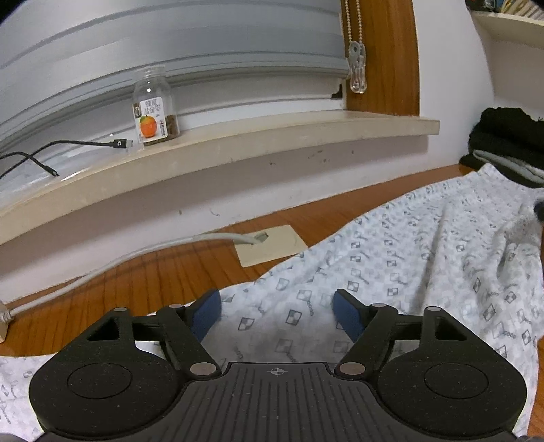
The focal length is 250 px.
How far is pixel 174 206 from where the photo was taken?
0.860 feet

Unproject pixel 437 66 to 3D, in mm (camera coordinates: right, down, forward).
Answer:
(319, -328, 357)

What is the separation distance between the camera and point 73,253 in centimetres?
21.8

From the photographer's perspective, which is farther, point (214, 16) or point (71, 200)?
point (214, 16)

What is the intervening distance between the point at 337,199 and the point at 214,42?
272 millimetres

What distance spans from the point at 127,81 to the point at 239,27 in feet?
0.53

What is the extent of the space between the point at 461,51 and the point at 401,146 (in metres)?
0.36

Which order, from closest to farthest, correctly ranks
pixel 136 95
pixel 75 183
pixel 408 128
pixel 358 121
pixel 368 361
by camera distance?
pixel 368 361, pixel 75 183, pixel 136 95, pixel 358 121, pixel 408 128

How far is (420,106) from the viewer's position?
37.7cm

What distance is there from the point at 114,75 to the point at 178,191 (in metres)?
0.17

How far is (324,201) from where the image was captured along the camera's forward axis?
1.134 ft

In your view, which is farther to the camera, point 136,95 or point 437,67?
point 437,67

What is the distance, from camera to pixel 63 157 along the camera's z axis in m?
0.22

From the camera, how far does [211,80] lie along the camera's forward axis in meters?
0.28

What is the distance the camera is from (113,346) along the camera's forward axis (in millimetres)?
61

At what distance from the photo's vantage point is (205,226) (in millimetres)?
288

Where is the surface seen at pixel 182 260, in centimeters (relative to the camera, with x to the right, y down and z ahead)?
(-9.6, 3.0, 24.7)

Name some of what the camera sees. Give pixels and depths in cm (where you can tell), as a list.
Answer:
- cream plate (272,245): 26.1 cm
- pale windowsill (237,143): 22.4 cm
- bead chain (360,27)
- black cable (119,144)
- grey cable (101,268)
- clear jar (155,108)
